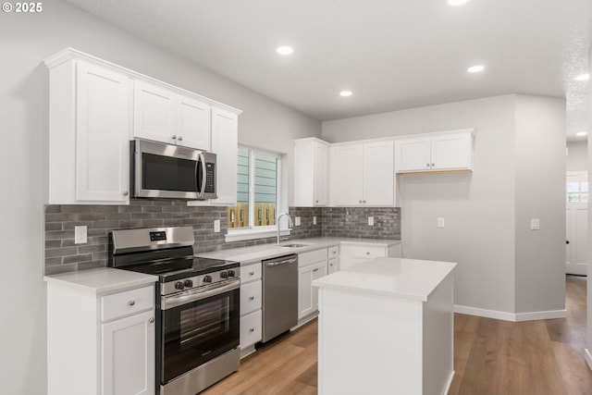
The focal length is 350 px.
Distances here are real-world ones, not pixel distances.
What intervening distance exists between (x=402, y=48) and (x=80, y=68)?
98.0 inches

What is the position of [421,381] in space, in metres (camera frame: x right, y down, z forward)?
(0.67, 0.99, 1.87)

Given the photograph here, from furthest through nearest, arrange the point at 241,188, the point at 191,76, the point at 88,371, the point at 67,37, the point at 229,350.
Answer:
the point at 241,188
the point at 191,76
the point at 229,350
the point at 67,37
the point at 88,371

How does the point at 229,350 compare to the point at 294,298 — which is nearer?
the point at 229,350

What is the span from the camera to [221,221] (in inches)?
144

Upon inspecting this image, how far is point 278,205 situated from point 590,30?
3576 mm

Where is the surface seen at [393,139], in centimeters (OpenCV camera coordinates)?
(132, -79, 470)

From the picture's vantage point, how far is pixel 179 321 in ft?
7.82

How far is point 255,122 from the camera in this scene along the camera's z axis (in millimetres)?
4180

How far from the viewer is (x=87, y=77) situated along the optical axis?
218cm

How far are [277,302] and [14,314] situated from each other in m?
2.09

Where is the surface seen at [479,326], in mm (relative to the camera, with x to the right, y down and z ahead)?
(2129, 1491, 4035)

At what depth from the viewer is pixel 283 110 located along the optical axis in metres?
4.74

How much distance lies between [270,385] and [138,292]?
128 centimetres

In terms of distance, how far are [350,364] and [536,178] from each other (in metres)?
3.66

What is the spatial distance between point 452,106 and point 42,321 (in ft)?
15.9

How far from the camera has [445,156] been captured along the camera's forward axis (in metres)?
4.39

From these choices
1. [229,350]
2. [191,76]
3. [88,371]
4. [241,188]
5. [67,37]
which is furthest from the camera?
[241,188]

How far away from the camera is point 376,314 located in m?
2.01

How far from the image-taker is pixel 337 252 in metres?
4.72

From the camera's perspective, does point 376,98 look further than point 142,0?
Yes

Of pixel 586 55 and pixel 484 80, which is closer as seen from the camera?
pixel 586 55

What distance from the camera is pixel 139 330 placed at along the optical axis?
218 cm
